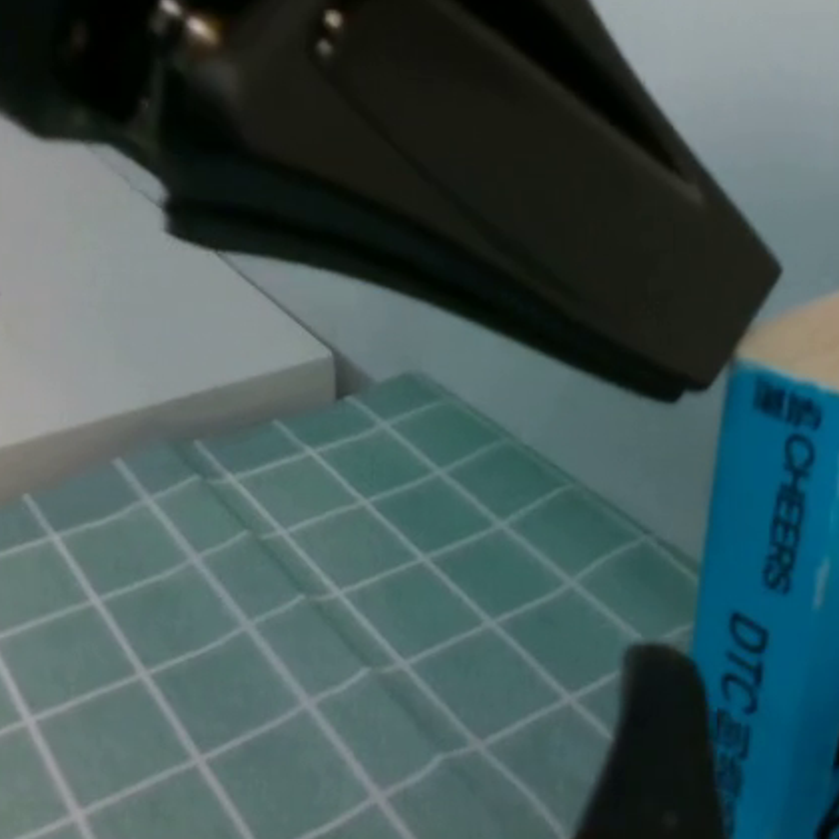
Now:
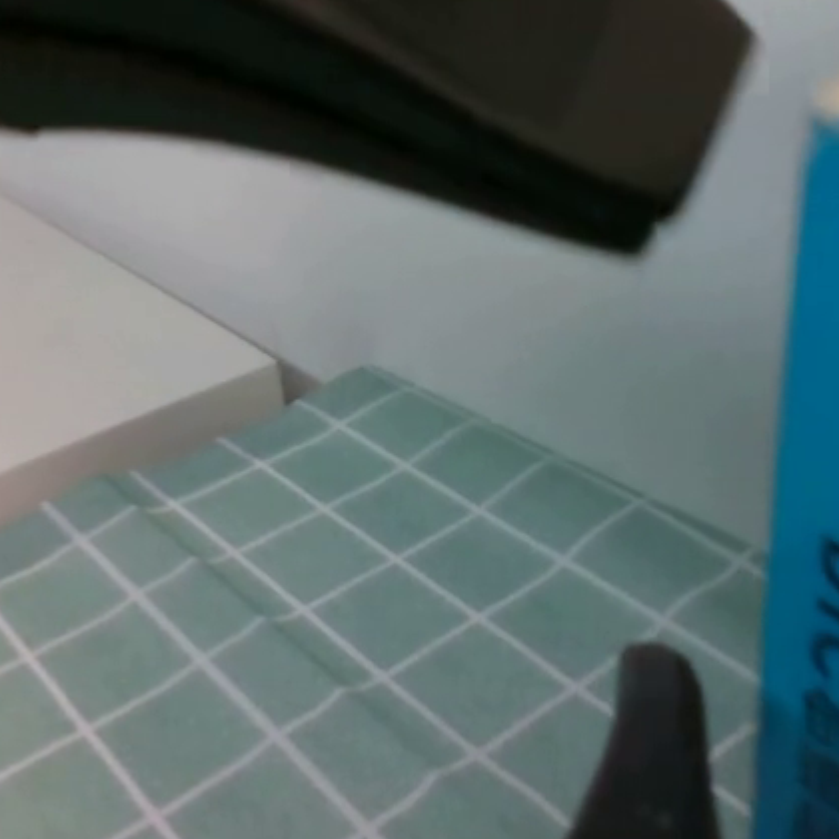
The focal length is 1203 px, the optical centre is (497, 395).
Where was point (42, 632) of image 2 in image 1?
[110, 580]
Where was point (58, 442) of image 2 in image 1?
[131, 403]
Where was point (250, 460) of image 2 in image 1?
[302, 447]
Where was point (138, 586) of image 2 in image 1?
[197, 550]
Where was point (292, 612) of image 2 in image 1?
[329, 594]
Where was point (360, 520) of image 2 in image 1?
[395, 517]
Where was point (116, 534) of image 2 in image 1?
[180, 499]
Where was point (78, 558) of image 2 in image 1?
[145, 516]
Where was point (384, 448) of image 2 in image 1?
[423, 453]
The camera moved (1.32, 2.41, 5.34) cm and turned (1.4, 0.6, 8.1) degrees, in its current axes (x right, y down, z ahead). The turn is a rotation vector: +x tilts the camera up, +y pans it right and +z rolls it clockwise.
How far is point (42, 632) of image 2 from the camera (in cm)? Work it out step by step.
Same point in image 1: (110, 580)
Lens distortion: small
With the camera's turn undone = (110, 580) rotated by (-1.4, -0.6, -8.1) degrees = (127, 665)
Disparity in x = 127 - 42 = 85 px
Pixels from centre = 127 - 497 = -370 px
Depth = (focal length * move right - pixels from centre * move ahead) / disparity = (1203 * 1.32 - (-370) * 5.34) / 85 = (1587.96 - (-1975.8)) / 85 = 3563.76 / 85 = 41.9 cm
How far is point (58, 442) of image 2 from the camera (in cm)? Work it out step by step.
Same point in image 1: (131, 403)
Lens distortion: small
With the camera's turn undone = (131, 403) rotated by (-1.4, -0.6, -8.1) degrees = (124, 485)
Disparity in x = 124 - 58 = 66 px
Pixels from centre = 124 - 497 = -373 px
Depth = (focal length * move right - pixels from centre * move ahead) / disparity = (1203 * 1.32 - (-373) * 5.34) / 66 = (1587.96 - (-1991.82)) / 66 = 3579.78 / 66 = 54.2 cm
